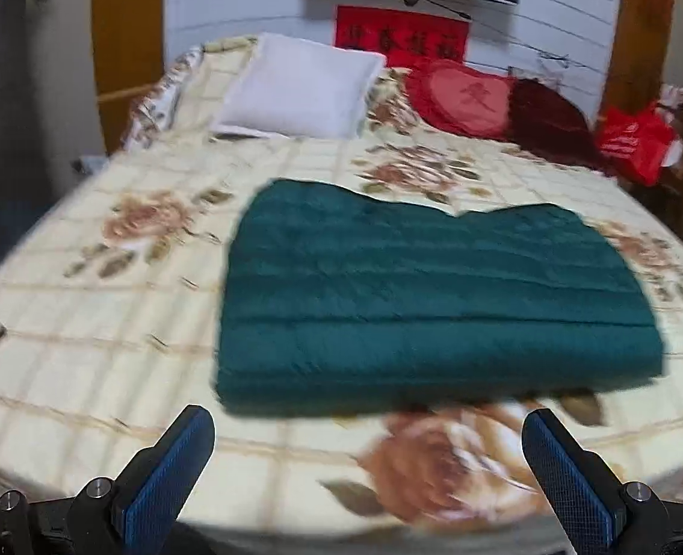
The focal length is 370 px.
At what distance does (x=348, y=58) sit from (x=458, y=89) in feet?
1.31

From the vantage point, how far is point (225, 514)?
0.21m

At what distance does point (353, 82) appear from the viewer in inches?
36.09

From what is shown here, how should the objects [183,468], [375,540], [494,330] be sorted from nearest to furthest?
1. [183,468]
2. [375,540]
3. [494,330]

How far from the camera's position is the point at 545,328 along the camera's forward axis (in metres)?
0.27

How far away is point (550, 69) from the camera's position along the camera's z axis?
110.6cm

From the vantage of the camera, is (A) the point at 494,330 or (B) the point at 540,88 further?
(B) the point at 540,88

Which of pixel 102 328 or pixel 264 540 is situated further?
pixel 102 328

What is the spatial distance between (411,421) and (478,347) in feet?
0.26

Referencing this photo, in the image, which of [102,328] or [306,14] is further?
[306,14]

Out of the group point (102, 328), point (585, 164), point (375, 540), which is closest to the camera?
point (375, 540)

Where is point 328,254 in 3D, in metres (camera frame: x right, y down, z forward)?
(-0.011, -0.019, 0.319)

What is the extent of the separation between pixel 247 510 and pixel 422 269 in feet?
0.76

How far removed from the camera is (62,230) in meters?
0.50

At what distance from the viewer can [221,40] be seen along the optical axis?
99.5 centimetres

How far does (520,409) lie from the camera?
0.28 metres

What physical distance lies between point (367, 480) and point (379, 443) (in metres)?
0.03

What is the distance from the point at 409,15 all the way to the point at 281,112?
25.40 inches

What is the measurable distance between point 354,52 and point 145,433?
1.04m

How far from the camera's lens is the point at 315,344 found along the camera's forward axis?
25.7 cm

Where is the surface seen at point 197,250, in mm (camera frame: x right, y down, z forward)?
(-185, -37, 454)

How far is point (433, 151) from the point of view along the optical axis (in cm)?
81.1

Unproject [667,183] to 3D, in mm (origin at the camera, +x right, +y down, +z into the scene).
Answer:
(1145, -377, 913)
